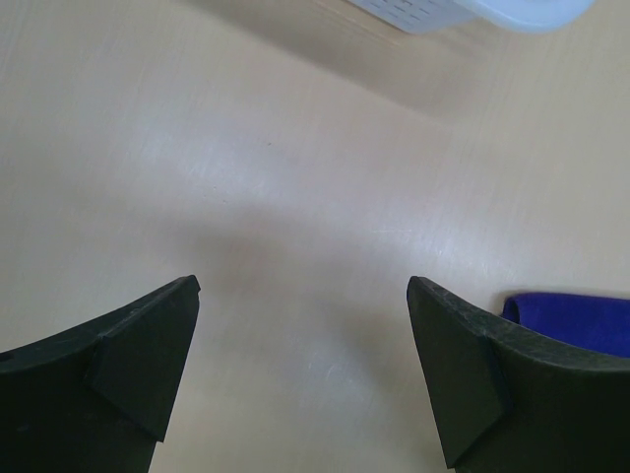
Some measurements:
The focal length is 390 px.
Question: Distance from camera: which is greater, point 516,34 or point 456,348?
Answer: Point 516,34 is the farther one.

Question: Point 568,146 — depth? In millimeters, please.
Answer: That's 273 millimeters.

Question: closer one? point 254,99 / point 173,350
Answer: It looks like point 173,350 is nearer.

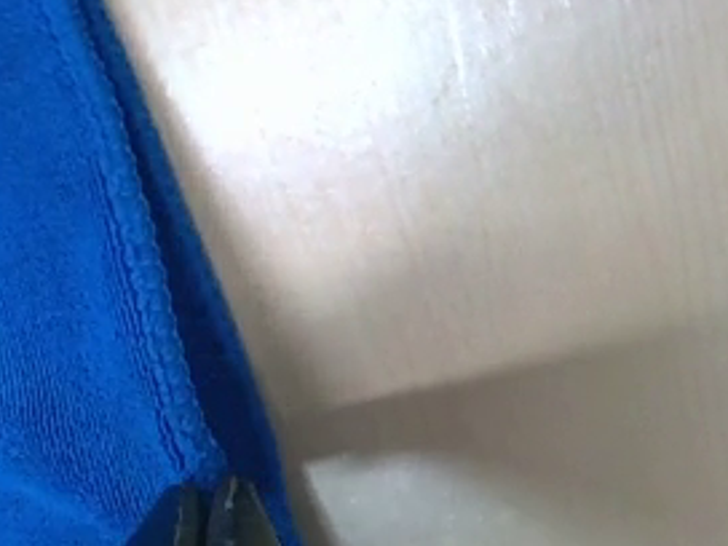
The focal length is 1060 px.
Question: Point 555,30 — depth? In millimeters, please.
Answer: That's 133 millimeters.

